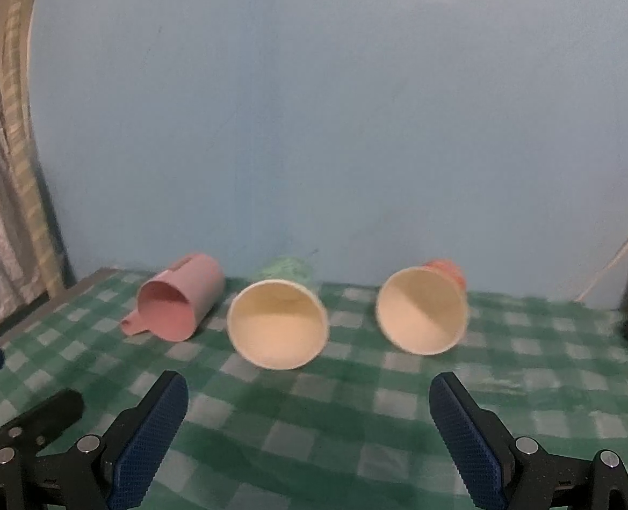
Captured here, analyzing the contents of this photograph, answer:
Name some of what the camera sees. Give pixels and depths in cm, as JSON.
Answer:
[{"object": "red-patterned paper cup", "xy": [421, 309], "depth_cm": 35.3}, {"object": "green-patterned paper cup", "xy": [276, 322], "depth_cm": 32.4}]

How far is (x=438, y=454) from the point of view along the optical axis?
0.606 feet

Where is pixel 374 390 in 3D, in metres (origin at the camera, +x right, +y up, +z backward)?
(0.050, -0.109, -0.252)

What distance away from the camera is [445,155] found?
1.124 feet

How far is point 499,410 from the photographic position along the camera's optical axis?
21.3cm

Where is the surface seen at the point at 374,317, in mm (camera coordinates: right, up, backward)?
(67, -68, -357)

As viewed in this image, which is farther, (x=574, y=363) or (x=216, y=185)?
(x=216, y=185)

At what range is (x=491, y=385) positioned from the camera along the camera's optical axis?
0.796 ft

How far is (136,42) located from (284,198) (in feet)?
1.124

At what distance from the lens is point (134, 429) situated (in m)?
0.069

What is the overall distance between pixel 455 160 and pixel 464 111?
0.058 m

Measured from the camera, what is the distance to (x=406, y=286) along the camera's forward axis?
1.034 ft

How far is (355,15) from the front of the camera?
30.5 cm

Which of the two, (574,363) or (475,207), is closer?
(574,363)

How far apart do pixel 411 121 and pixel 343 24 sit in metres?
0.138

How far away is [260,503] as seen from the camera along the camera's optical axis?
156 millimetres

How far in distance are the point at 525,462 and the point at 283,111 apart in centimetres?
39.3

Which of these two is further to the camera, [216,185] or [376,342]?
[216,185]
